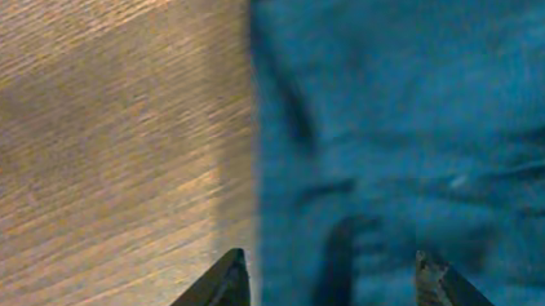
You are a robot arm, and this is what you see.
forward gap from the jaw tips along the tool axis to the cloth at x=501, y=62: 94 mm.
planar TCP move to the cloth at x=501, y=62: 69 mm right and 19 mm up.
